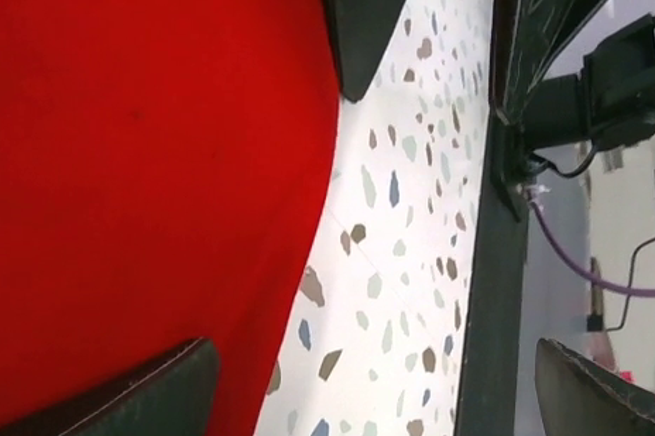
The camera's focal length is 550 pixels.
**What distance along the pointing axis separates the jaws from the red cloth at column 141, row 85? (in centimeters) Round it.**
about 4 centimeters

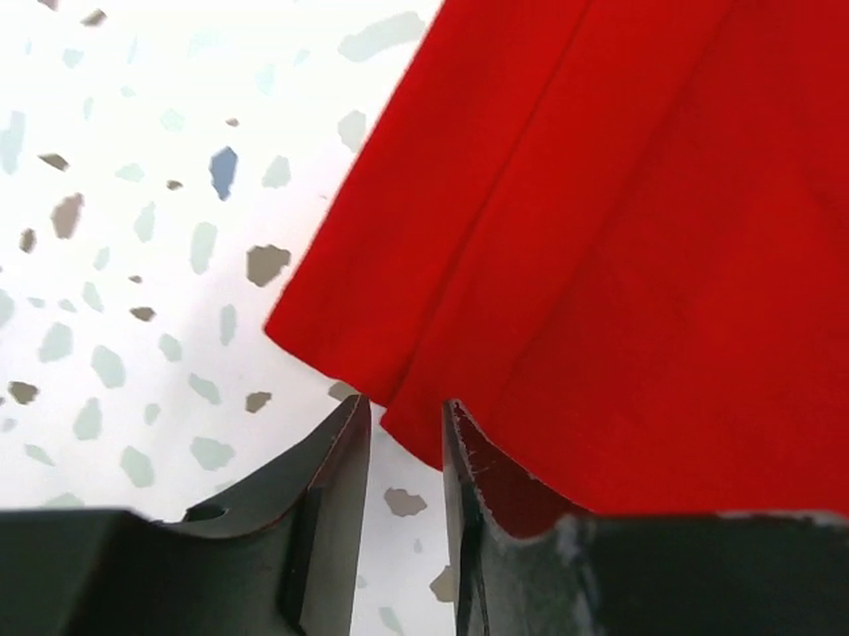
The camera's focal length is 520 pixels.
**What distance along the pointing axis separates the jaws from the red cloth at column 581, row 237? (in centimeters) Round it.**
about 6 centimeters

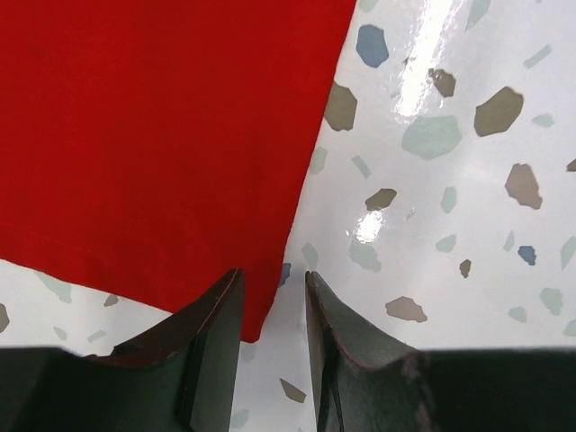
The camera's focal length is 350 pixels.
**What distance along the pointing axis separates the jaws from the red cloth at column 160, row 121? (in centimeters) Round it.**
about 5 centimeters

